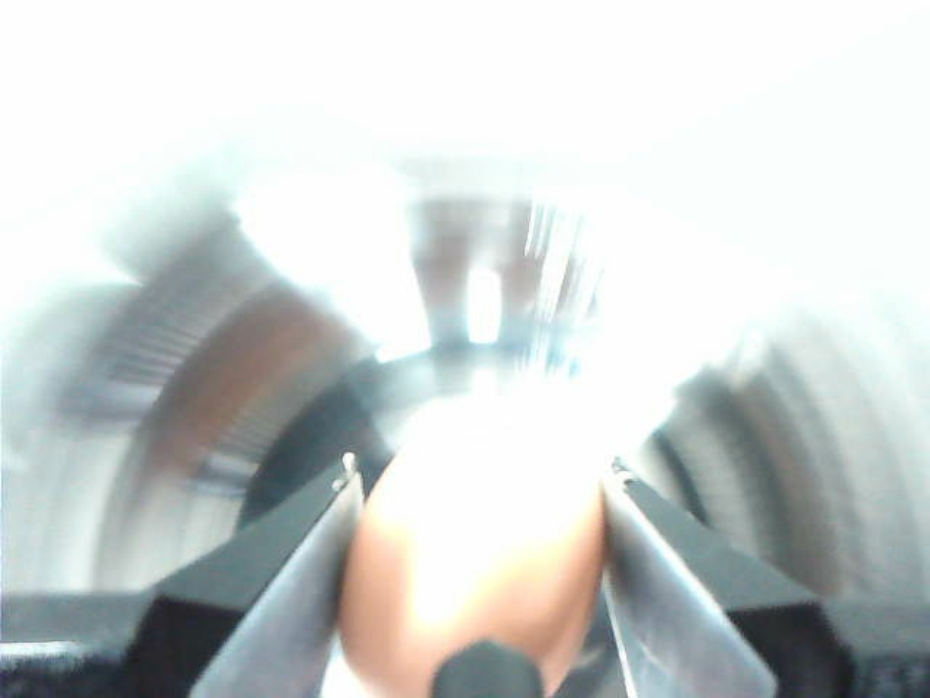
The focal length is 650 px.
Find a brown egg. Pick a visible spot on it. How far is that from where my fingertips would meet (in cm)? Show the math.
Where the fingertips would meet: pixel (476, 473), depth ~ 13.4 cm
Brown egg: pixel (480, 541), depth ~ 9.7 cm
Ahead = object depth - fingertip depth = 9.7 - 13.4 = -3.7 cm
Right of the fingertips ~ 0.1 cm
Down from the fingertips ~ 0.3 cm
Total distance = sqrt(ahead**2 + right**2 + down**2) = sqrt((-3.7)**2 + 0.1**2 + 0.3**2) = 3.7 cm
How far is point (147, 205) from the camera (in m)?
0.191
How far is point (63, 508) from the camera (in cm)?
17.2
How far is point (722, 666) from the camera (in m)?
0.087
